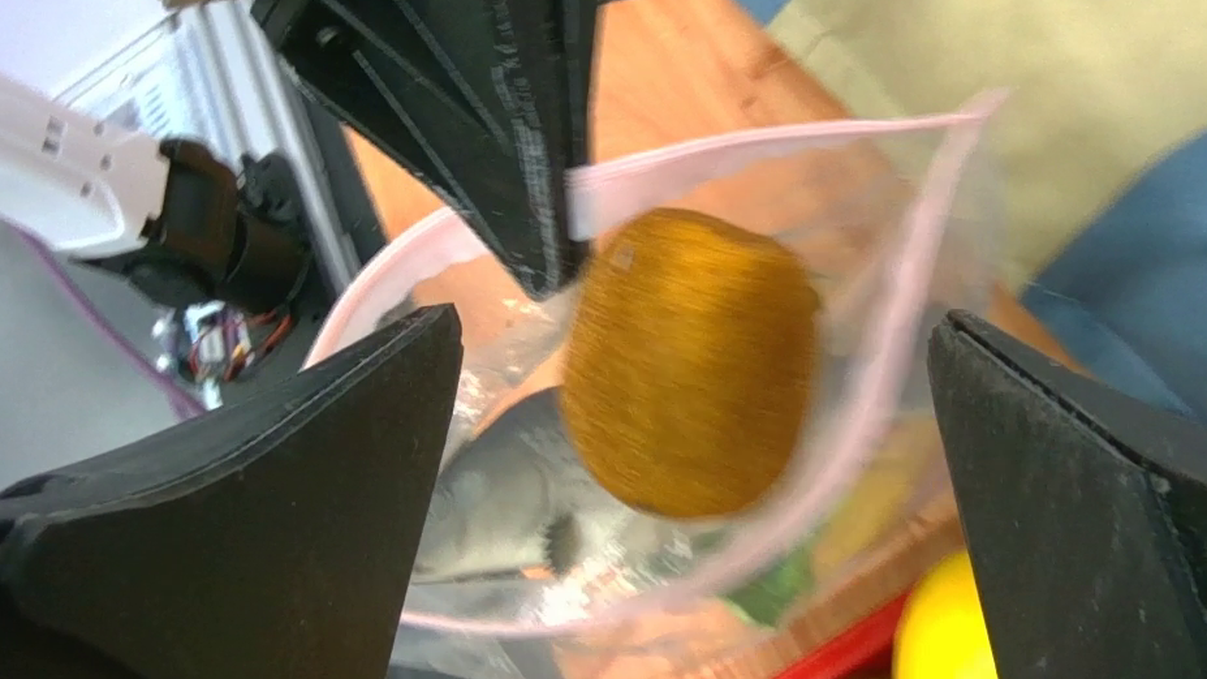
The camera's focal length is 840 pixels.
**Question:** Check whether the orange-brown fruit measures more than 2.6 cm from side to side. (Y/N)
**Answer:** Y

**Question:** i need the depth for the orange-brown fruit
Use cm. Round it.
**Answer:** 17 cm

